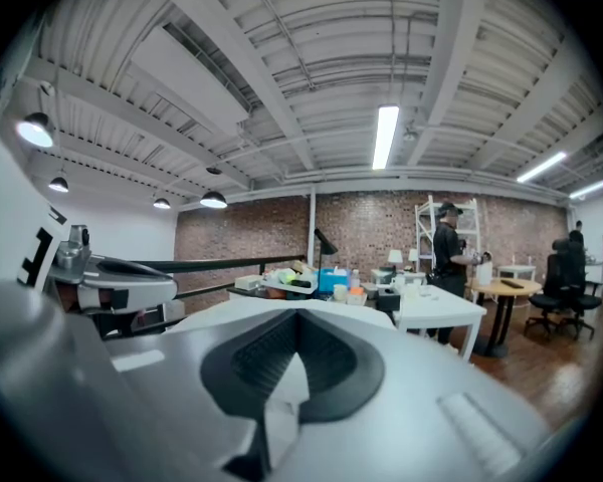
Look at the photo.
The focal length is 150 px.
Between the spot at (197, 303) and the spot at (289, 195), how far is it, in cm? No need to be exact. ~457 cm.
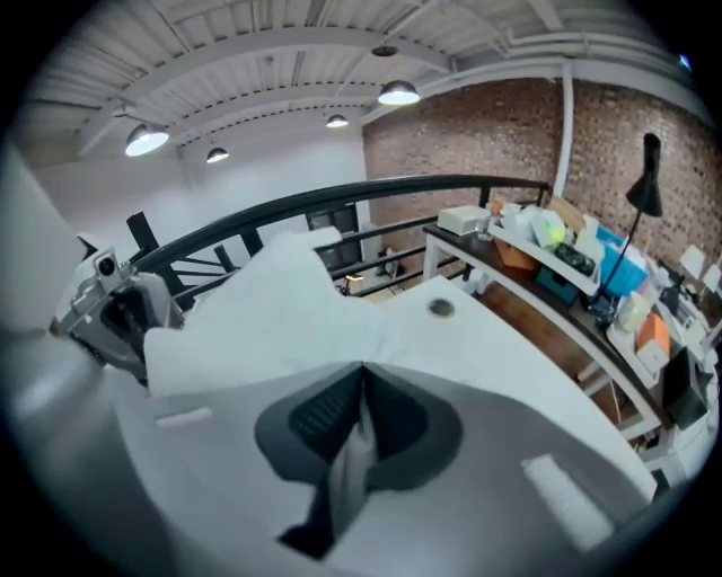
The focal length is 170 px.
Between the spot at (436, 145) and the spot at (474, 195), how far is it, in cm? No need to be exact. ~128 cm.
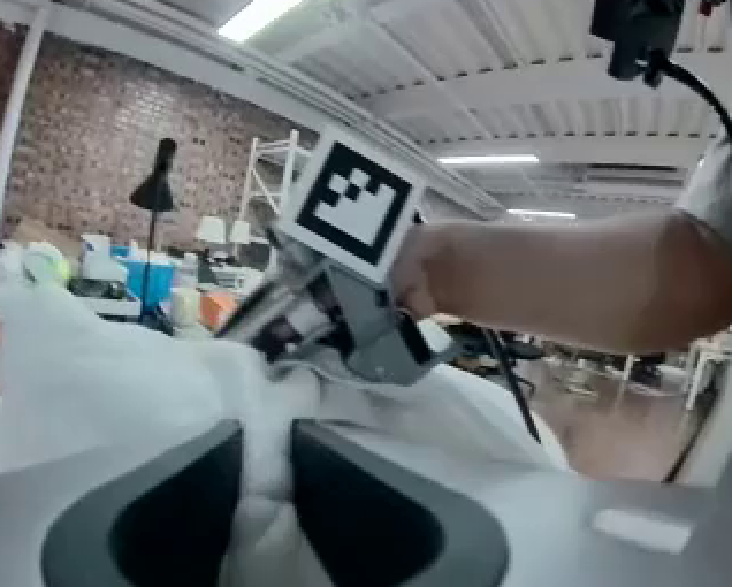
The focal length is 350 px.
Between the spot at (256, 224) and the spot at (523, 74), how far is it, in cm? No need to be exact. ~296 cm.
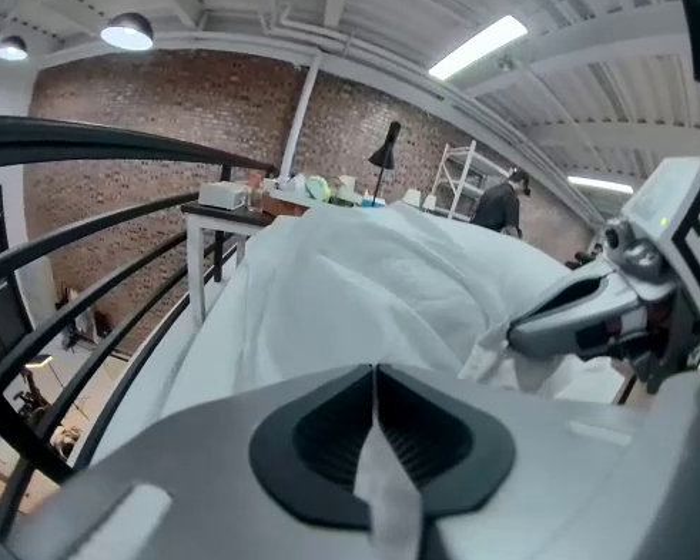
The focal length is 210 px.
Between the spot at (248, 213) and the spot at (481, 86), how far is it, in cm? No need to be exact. ~293 cm.
